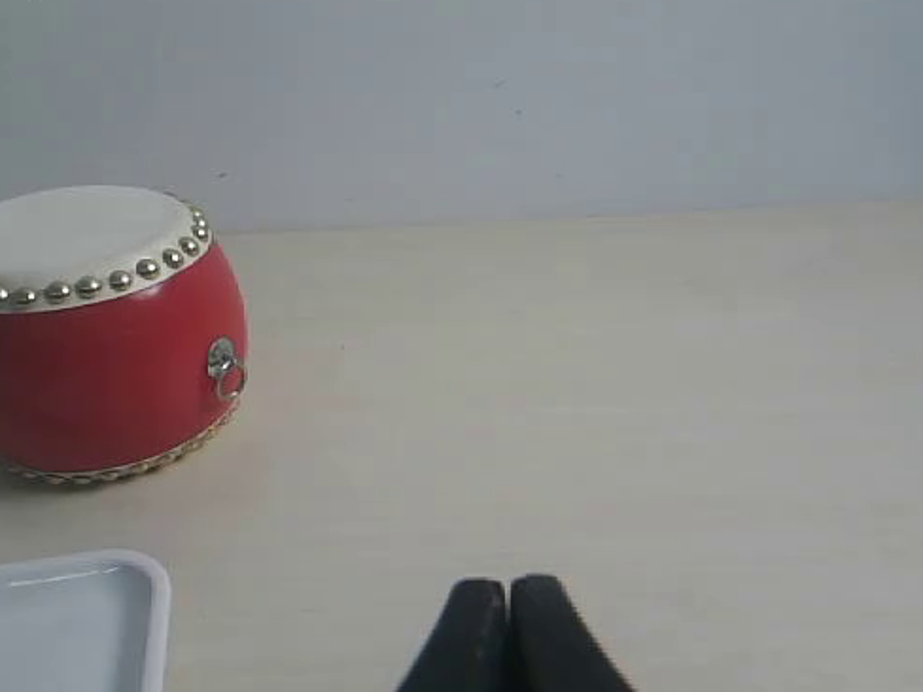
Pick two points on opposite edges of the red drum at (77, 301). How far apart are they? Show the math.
Actual span ≈ 14.2 cm
Edge pixels: (49, 191), (123, 474)
Apparent span = √((123 − 49)² + (474 − 191)²) = 293 px
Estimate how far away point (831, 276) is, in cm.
60.6
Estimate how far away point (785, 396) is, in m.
0.491
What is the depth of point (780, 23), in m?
0.630
